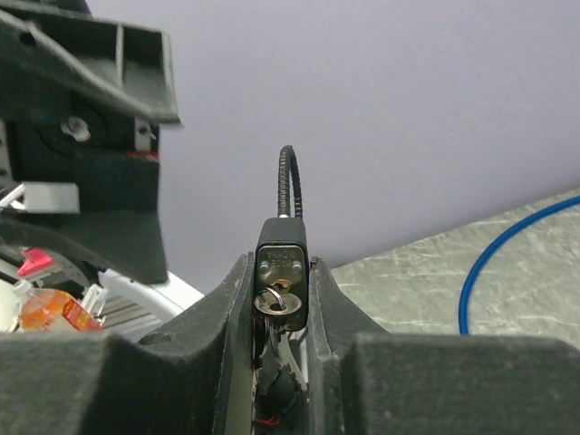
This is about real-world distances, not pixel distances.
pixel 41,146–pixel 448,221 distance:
69.9 centimeters
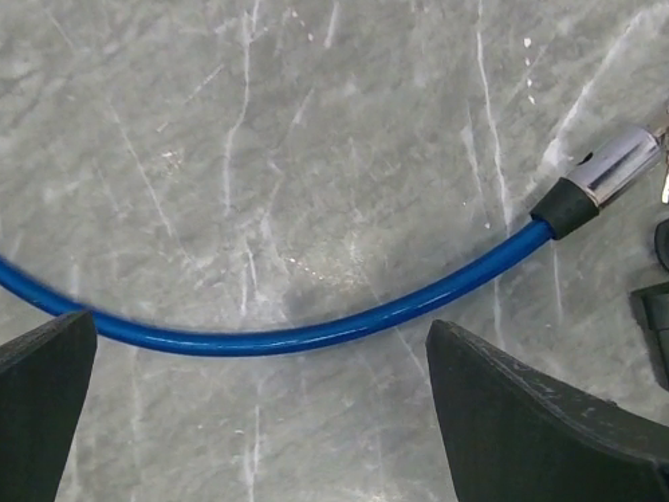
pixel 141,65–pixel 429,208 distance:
17.9 centimeters
